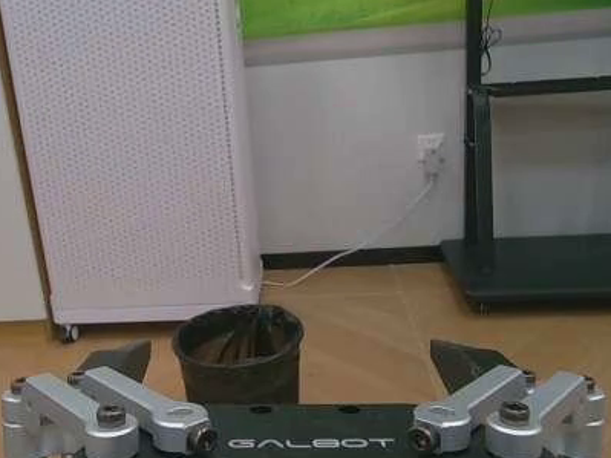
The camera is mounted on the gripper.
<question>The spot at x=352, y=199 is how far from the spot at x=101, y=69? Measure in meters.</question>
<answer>0.931 m</answer>
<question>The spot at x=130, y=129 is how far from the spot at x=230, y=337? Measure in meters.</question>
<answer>0.606 m</answer>
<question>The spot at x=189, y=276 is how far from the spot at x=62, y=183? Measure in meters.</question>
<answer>0.406 m</answer>
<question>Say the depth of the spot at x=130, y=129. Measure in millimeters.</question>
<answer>Close to 1457 mm.</answer>
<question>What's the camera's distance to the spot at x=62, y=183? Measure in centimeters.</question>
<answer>Looks like 150.0 cm.</answer>
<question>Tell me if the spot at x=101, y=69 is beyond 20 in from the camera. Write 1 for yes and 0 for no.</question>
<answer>1</answer>
